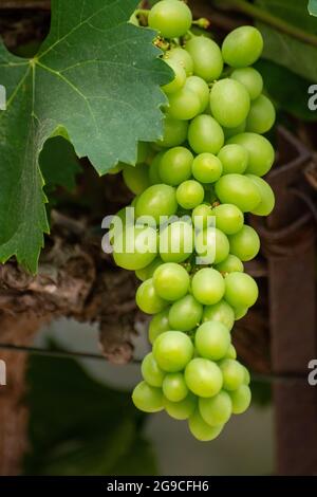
- grip width for the green grape near (229, 103) (cm): 1.7
- the green grape near (229, 103) distance from viewpoint (cm): 65.9
